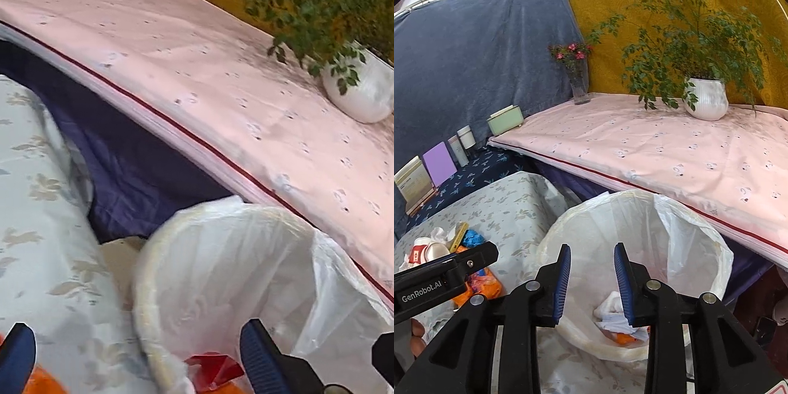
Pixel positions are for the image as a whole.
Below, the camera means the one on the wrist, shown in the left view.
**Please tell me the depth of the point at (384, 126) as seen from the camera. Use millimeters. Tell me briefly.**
It's about 733 millimeters away.

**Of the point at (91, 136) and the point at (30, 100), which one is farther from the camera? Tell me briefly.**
The point at (91, 136) sits farther back.

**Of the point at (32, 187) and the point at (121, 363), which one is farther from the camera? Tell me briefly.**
My answer is the point at (32, 187).

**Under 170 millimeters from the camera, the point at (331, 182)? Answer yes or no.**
no

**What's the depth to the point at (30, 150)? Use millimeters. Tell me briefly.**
302 millimeters from the camera.

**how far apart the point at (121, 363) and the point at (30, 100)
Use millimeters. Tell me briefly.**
It's about 325 millimeters.

